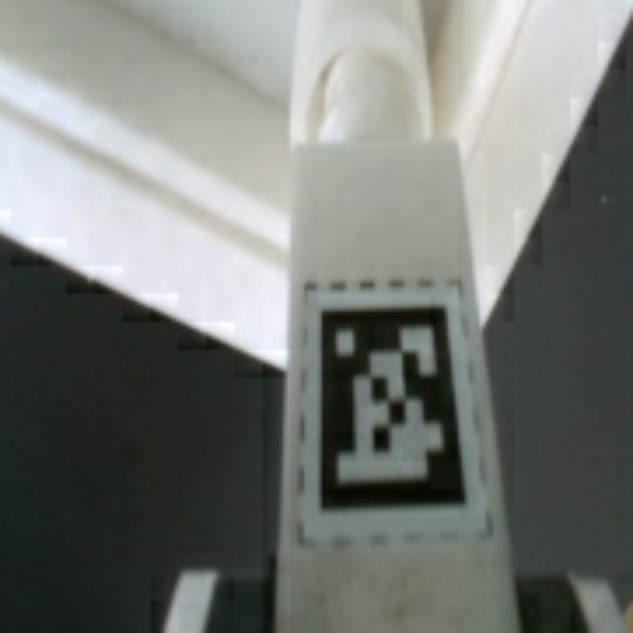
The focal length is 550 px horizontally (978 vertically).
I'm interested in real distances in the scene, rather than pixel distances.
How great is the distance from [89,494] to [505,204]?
177 millimetres

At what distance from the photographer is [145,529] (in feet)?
0.785

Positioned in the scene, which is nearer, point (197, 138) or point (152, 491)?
point (197, 138)

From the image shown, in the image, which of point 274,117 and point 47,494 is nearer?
point 274,117

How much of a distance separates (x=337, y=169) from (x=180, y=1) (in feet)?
0.244

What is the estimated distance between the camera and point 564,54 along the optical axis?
0.386ft

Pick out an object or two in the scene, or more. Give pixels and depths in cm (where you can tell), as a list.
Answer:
- leg (382, 316)
- white slab (166, 176): 13.6 cm

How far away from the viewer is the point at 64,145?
0.132m

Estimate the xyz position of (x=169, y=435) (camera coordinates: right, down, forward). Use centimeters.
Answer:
(-5.6, 2.5, 21.5)

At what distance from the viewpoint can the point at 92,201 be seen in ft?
0.448

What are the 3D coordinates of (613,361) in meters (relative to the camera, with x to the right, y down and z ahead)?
(0.108, 0.009, 0.196)

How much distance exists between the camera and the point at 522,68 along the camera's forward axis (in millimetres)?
119

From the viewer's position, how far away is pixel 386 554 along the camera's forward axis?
68 mm

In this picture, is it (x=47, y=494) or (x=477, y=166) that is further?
(x=47, y=494)

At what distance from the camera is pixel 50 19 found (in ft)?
0.442

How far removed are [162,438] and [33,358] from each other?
0.046 m

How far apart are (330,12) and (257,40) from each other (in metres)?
0.043

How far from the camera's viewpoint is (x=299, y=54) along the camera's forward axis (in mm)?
123
